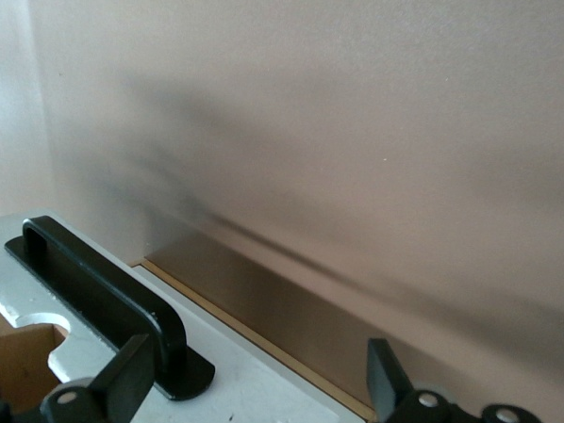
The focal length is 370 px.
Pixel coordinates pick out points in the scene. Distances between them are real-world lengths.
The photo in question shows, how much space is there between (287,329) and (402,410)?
0.261 meters

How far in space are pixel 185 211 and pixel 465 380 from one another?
300 mm

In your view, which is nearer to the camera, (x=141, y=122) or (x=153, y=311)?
(x=153, y=311)

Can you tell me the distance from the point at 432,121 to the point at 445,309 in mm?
129

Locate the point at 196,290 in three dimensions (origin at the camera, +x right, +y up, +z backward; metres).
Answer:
(-0.099, -0.092, -0.425)

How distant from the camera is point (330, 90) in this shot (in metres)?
0.259

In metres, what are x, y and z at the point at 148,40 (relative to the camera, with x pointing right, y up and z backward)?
(-0.132, 0.170, -0.360)

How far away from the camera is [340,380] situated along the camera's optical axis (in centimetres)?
32.8

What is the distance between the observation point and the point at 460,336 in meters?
0.250

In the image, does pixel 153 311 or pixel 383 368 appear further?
pixel 153 311

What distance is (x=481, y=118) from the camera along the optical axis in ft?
0.679

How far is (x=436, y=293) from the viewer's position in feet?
0.826

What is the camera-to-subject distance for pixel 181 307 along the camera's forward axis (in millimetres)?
249

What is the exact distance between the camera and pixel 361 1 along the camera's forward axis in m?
0.229

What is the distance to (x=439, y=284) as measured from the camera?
0.249 m

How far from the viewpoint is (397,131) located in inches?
9.37

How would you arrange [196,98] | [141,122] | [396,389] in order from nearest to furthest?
[396,389] → [196,98] → [141,122]

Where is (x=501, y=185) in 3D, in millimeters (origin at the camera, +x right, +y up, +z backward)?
(128, 15, -210)

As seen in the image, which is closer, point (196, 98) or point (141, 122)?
point (196, 98)

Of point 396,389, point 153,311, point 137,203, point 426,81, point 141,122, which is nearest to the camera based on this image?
point 396,389

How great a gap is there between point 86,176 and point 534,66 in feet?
1.715

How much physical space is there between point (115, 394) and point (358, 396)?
0.259 m

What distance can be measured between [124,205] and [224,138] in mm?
212
